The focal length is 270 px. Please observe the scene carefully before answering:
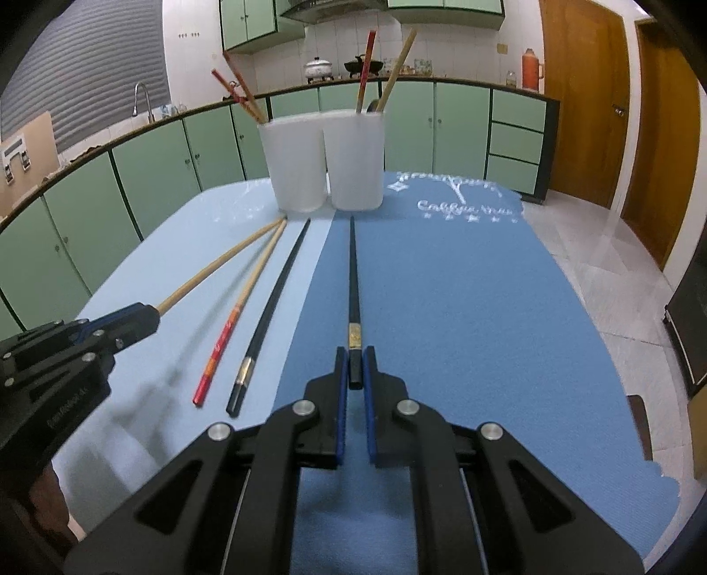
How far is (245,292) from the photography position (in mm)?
221

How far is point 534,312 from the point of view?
0.600 ft

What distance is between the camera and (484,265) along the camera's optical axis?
0.231m

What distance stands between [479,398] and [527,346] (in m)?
0.059

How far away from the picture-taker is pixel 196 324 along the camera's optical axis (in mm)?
196

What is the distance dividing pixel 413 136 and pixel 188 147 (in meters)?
1.459

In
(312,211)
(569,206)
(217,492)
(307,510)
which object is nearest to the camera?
(217,492)

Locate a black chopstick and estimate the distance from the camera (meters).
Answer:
[352, 274], 0.205 meters

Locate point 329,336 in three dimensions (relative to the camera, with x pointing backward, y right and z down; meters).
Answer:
(-0.182, -0.017, 0.032)

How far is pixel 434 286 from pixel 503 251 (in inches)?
3.96

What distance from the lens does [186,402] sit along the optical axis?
5.62 inches

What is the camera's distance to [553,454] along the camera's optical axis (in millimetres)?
100

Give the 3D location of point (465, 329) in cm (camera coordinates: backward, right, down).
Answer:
(-17.7, 7.8, 2.8)

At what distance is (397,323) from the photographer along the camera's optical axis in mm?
187

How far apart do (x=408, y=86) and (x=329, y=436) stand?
6.282 feet

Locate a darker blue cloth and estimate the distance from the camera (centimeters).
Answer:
(464,309), 19.2 centimeters

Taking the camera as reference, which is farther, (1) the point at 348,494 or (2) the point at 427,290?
(2) the point at 427,290

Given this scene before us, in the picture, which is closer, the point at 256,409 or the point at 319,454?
the point at 319,454

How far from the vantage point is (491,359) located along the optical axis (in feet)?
0.513
